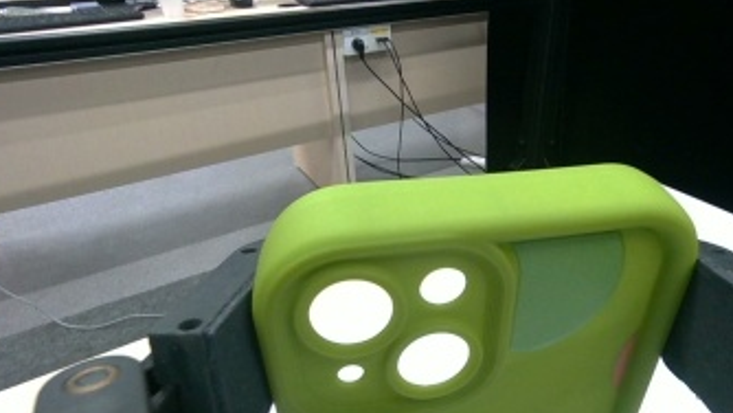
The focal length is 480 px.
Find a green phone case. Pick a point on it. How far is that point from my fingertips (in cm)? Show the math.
Where the fingertips would meet: pixel (476, 260), depth ~ 11.4 cm
Green phone case: pixel (466, 299), depth ~ 8.0 cm
Forward = object depth - fingertip depth = 8.0 - 11.4 = -3.4 cm
Right of the fingertips ~ -0.4 cm
Down from the fingertips ~ 0.4 cm
Total distance = sqrt(forward**2 + right**2 + down**2) = sqrt((-3.4)**2 + (-0.4)**2 + 0.4**2) = 3.4 cm
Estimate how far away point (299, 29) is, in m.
1.006
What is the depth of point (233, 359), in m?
0.073
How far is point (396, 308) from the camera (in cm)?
7.8
